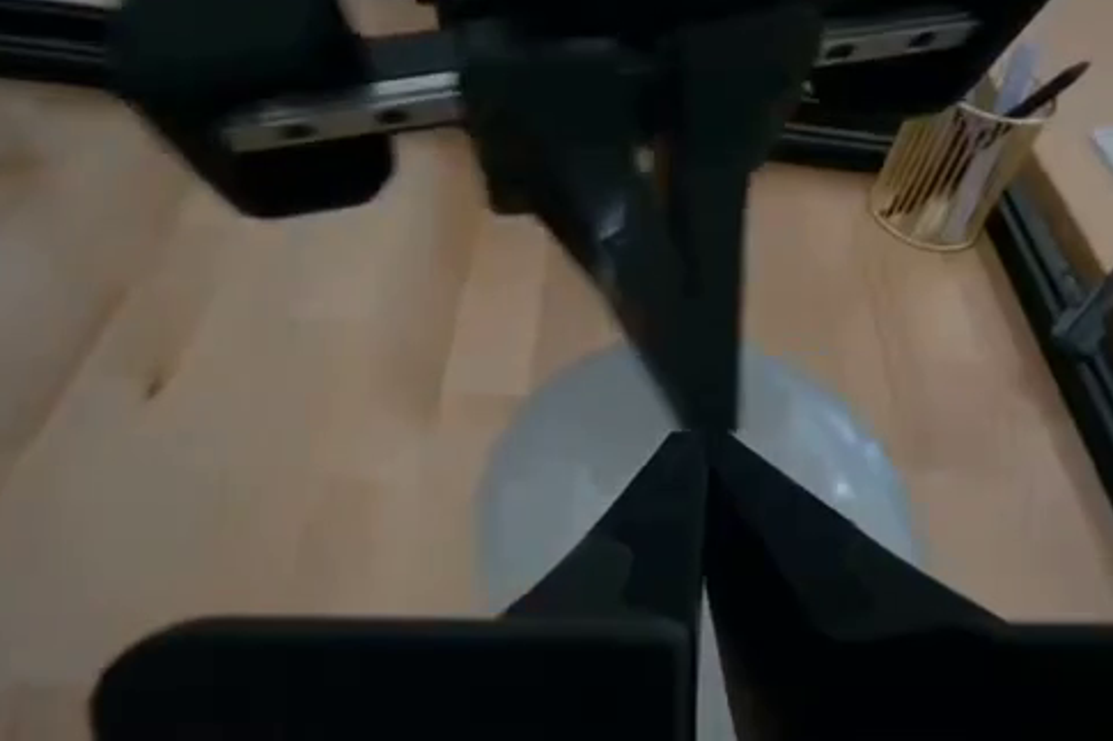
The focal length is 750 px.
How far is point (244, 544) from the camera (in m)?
0.31
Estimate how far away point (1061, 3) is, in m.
0.79
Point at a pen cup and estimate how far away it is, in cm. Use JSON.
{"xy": [962, 147], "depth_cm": 45.4}
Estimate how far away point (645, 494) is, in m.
0.08
